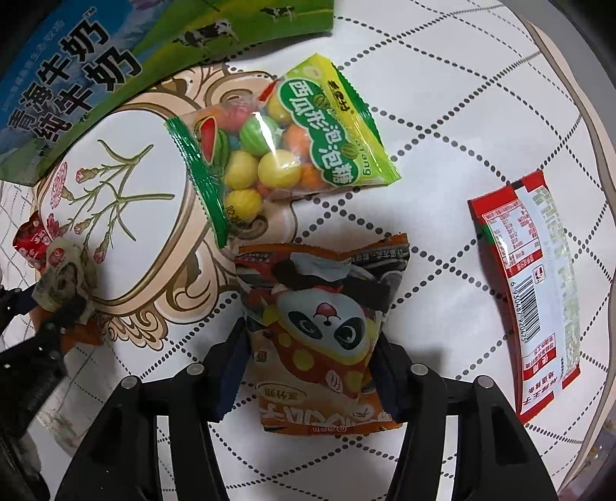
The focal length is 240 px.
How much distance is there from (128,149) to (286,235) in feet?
0.42

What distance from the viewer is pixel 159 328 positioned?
127 mm

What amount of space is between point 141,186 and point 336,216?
0.12 meters

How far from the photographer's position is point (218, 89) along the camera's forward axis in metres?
0.10

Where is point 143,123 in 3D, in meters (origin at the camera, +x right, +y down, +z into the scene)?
(-0.108, -0.091, 0.109)

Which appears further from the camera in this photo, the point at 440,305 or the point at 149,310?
the point at 149,310

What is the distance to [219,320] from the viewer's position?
120 millimetres

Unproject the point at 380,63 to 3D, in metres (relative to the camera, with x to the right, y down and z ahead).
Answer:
(0.037, -0.101, 0.085)

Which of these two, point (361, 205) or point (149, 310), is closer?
point (361, 205)

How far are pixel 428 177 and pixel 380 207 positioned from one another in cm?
2.7

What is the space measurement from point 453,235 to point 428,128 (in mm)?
50

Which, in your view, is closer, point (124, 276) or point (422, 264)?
point (422, 264)

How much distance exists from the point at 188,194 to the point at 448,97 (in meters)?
0.14

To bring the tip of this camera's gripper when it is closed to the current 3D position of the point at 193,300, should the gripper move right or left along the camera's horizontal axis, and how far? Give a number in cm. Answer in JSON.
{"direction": "left", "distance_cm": 6.4}

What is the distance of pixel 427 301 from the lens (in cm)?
9.7

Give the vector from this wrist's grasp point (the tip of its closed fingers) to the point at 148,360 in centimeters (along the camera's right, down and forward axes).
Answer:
(-11.5, 3.4, 0.3)

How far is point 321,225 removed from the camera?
0.335 ft

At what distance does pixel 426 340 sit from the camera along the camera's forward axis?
0.10 m

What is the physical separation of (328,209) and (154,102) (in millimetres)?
139

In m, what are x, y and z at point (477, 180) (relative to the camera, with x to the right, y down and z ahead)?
(0.078, -0.037, 0.083)

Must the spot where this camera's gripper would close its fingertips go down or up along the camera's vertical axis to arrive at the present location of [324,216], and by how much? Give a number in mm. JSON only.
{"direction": "up", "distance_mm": 56}

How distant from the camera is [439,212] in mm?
91

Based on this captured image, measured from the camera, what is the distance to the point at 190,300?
0.12m

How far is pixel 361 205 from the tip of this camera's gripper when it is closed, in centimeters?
7.2

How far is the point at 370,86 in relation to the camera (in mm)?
88
